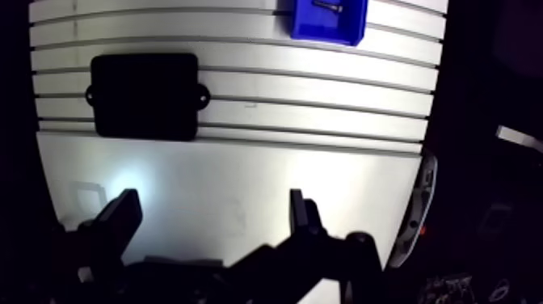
The picture puts the spot at pixel (432,230) at a depth of 183 centimetres.
The estimated depth of the spot at pixel (304,99) from the camera is 52 centimetres.
The camera's distance to the spot at pixel (239,46) comes out to 48 centimetres.
The distance from the camera to the spot at pixel (208,239) is 63 centimetres.
A straight line from the spot at pixel (304,99) to the spot at pixel (166,41) would be 25 centimetres long.
